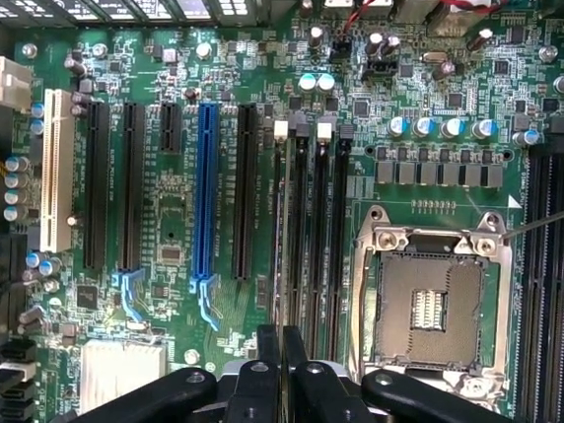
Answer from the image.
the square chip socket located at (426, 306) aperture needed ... 4.7 centimetres
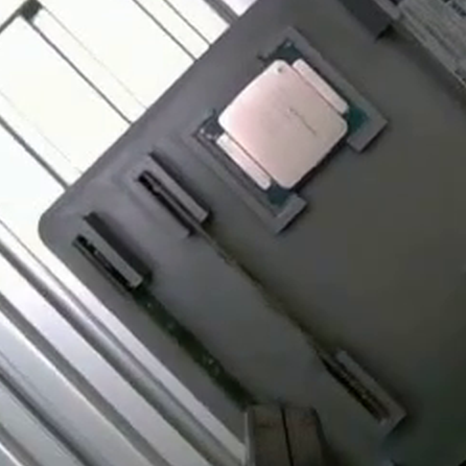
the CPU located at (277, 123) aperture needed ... 5.0 centimetres
